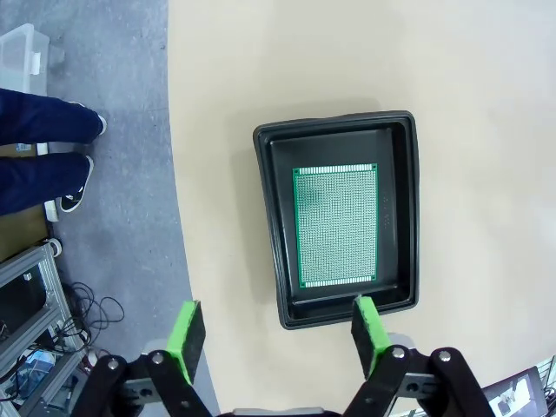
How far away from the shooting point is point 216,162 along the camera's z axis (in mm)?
279

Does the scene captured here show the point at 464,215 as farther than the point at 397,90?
Yes

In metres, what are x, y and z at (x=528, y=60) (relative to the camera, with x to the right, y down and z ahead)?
(0.298, -0.182, 0.252)

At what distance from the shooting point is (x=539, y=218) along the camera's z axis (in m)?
0.30

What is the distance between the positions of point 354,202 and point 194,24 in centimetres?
22.6

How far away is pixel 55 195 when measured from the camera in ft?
2.76

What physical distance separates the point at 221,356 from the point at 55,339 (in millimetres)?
1286

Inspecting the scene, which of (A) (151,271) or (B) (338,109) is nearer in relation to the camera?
(B) (338,109)

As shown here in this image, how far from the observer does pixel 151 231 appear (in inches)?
46.57

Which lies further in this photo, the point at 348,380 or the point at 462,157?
the point at 348,380

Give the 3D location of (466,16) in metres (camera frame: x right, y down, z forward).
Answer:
(0.201, -0.209, 0.244)

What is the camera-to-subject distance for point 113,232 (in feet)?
3.87

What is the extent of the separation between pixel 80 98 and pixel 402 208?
4.169 ft

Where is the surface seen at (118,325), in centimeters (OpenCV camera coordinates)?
(-76.9, 54.2, 130.7)

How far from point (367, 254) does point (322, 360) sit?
5.55 inches

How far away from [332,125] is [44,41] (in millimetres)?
1438

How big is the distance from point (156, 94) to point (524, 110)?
1121 millimetres

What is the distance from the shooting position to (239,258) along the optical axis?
0.30m

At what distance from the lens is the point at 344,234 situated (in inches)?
11.63

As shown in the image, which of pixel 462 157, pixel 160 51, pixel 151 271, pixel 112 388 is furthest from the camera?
pixel 151 271

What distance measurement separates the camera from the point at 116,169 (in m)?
1.11

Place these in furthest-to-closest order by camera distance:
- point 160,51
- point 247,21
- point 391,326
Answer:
1. point 160,51
2. point 391,326
3. point 247,21

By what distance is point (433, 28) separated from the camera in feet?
0.82
